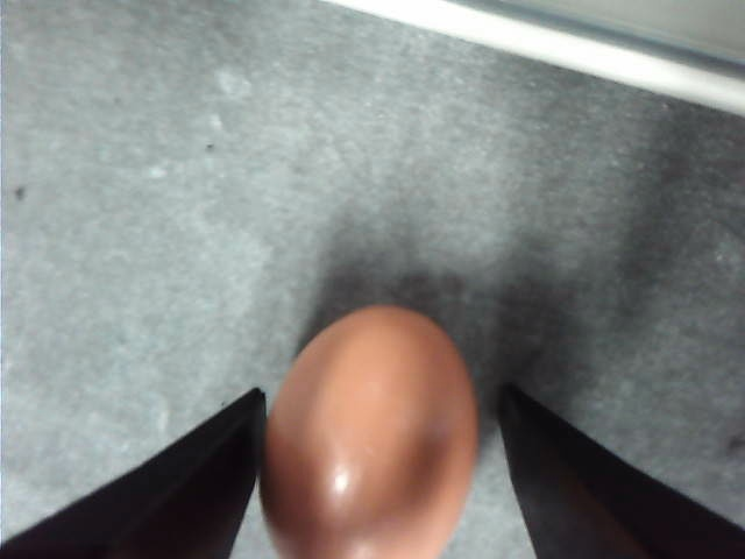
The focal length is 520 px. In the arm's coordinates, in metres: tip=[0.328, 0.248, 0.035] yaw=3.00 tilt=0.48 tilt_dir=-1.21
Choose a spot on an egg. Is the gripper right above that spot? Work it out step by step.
Egg: pixel (370, 439)
Spot straight below the gripper: (385, 403)
Error right in the image ≈ 0.005 m, ignoring height (the point only appears left of the landing spot because of the viewpoint)
Error up in the image ≈ 0.000 m
Image right, in the arm's axes = (cos(yaw), sin(yaw)) = (cos(3.00), sin(3.00)) = (-0.990, 0.141)
Image up, in the arm's axes = (-sin(yaw), cos(yaw)) = (-0.141, -0.990)
Move = error right × image right + error up × image up = 0.005 × (-0.990, 0.141) + 0.000 × (-0.141, -0.990) = (-0.005, 0.001) m
Goal = tip + move = (0.328, 0.248) + (-0.005, 0.001) = (0.323, 0.249) m
Distance to move = √((-0.005)² + 0.001²) = 0.005 m
Lined up (within 0.02 m)? 0.005 < 0.02, so yes
